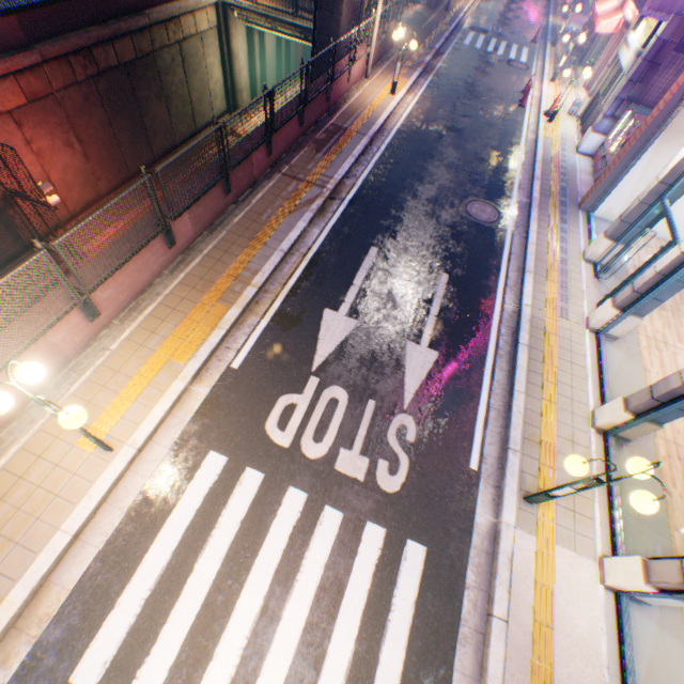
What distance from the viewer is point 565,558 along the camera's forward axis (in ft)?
18.9

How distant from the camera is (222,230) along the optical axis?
8.99 m

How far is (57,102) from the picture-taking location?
14.0 meters

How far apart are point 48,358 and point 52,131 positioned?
14.1 m

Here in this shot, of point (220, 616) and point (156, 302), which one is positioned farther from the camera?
point (156, 302)

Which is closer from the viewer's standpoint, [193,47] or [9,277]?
[9,277]

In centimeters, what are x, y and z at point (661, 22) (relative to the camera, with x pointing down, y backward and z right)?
(-1105, -1184, 1105)

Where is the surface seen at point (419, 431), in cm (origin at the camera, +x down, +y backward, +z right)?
(179, -688, 156)

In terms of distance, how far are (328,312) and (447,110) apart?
13.5 meters

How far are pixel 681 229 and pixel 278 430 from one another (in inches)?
569

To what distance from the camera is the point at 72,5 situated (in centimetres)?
1341

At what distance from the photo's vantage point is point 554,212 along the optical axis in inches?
462

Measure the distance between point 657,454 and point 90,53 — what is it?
23.7 meters

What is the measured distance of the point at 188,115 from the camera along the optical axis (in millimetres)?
20891

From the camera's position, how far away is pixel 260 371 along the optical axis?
713 centimetres

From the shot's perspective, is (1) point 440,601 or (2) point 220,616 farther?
(1) point 440,601

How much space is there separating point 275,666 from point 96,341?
6.26 metres

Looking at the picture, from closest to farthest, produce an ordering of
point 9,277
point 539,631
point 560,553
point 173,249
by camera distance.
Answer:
point 9,277 → point 539,631 → point 560,553 → point 173,249

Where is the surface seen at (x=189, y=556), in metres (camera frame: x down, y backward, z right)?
(3.28, -5.24, -2.33)

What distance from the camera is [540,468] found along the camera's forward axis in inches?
258

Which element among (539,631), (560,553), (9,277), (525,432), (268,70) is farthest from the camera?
(268,70)

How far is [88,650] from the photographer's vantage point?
14.9 ft

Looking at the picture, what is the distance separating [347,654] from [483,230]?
11.0 meters
